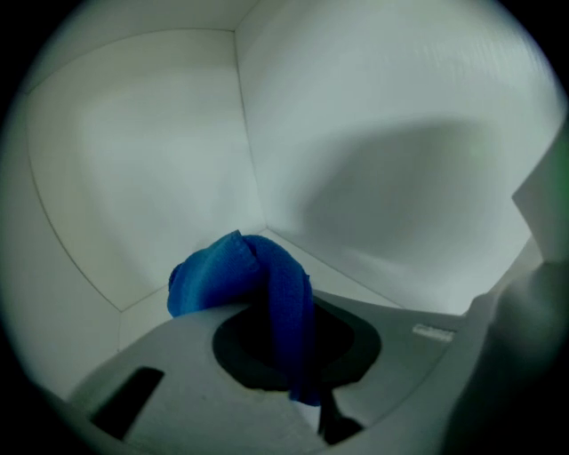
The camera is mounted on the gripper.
The camera is separated from the point at (373, 160) by seventy-three millimetres.
The camera is separated from the point at (324, 103) by seventy-three millimetres.
The camera is separated from the point at (403, 206) by seventy-two millimetres.
The camera is separated from the point at (278, 200) by one hundred sixty millimetres.
